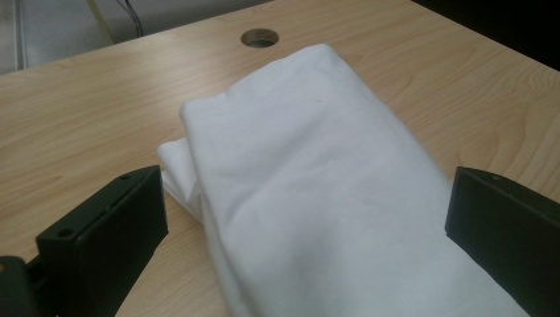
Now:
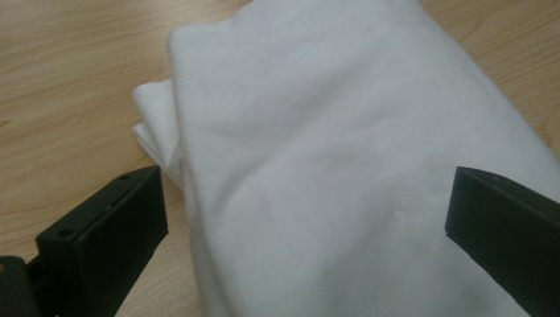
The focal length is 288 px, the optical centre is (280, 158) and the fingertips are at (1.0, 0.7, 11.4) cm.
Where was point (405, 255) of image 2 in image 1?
[348, 245]
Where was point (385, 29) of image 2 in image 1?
[330, 99]
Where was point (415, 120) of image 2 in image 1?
[351, 159]
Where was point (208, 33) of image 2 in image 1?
[209, 105]
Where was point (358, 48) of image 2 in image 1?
[313, 113]
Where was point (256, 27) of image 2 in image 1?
[244, 99]
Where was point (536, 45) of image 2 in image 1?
[453, 94]
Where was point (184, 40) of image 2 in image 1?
[193, 111]
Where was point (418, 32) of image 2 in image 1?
[353, 98]
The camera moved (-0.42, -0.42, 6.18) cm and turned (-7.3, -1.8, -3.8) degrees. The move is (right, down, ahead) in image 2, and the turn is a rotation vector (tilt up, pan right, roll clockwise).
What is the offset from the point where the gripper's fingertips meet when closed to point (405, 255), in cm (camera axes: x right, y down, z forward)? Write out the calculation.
In image 1: (348, 245)
Lens distortion: small
Corrected for the turn = (348, 245) rotated by (7.3, 1.8, 3.8) degrees = (351, 211)
Disparity in x = 351 - 405 = -54 px
Pixels from centre = 351 - 280 = 71 px
Depth = (focal length * move right - pixels from centre * move ahead) / disparity = (288 * (-0.42) - 71 * 6.18) / (-54) = (-120.96 - 438.78) / (-54) = -559.74 / (-54) = 10.4 cm
Right of the camera = (x - centre x) * depth / focal length = (405 - 280) * 10.4 / 288 = 4.5 cm
Down from the camera = (y - centre y) * depth / focal length = (255 - 158) * 10.4 / 288 = 3.5 cm
Offset = (right, down, depth) - fingertips = (4.5, 3.5, 10.4) - (1.0, 0.7, 11.4) = (3.5, 2.8, -1.0) cm
If I closed now, would that point be between the fingertips? no
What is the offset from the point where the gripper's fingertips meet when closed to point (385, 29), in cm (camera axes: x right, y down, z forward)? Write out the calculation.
In image 1: (330, 99)
Lens distortion: small
Corrected for the turn = (330, 99) rotated by (7.3, 1.8, 3.8) degrees = (347, 63)
Disparity in x = 347 - 385 = -38 px
Pixels from centre = 347 - 280 = 67 px
Depth = (focal length * move right - pixels from centre * move ahead) / disparity = (288 * (-0.42) - 67 * 6.18) / (-38) = (-120.96 - 414.06) / (-38) = -535.02 / (-38) = 14.1 cm
Right of the camera = (x - centre x) * depth / focal length = (385 - 280) * 14.1 / 288 = 5.1 cm
Down from the camera = (y - centre y) * depth / focal length = (29 - 158) * 14.1 / 288 = -6.3 cm
Offset = (right, down, depth) - fingertips = (5.1, -6.3, 14.1) - (1.0, 0.7, 11.4) = (4.1, -7.0, 2.7) cm
If I closed now, would that point be between the fingertips? no
